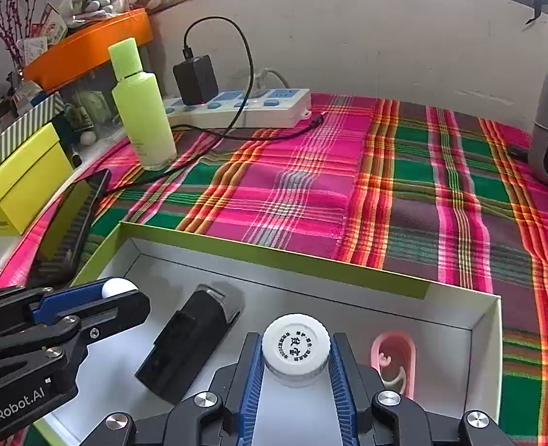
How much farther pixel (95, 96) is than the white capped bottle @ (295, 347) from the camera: 32.8 centimeters.
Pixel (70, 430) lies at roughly 12.0 centimeters from the camera.
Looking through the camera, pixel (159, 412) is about 12.9 centimeters away.
